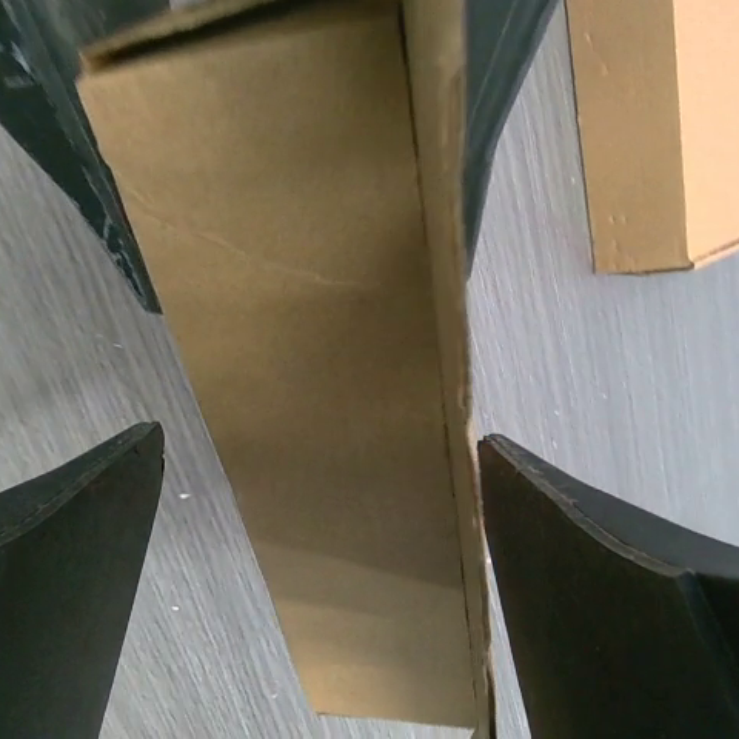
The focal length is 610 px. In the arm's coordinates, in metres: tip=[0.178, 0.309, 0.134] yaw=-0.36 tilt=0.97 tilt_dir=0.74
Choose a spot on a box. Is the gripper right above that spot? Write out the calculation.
Box: pixel (685, 83)
Going straight down, the gripper lands at: (316, 441)
Offset right in the picture ≈ 0.281 m
Offset up in the picture ≈ 0.172 m
Picture right, in the arm's axes = (cos(yaw), sin(yaw)) = (cos(-0.36), sin(-0.36)) = (0.936, -0.352)
Picture up, in the arm's axes = (-sin(yaw), cos(yaw)) = (0.352, 0.936)
Move = offset right × picture right + offset up × picture up = 0.281 × (0.936, -0.352) + 0.172 × (0.352, 0.936) = (0.324, 0.062) m
Goal = tip + move = (0.178, 0.309) + (0.324, 0.062) = (0.502, 0.371) m
Distance to move = √(0.324² + 0.062²) = 0.330 m
Lined up (within 0.02 m)? 0.330 ≥ 0.02, so no
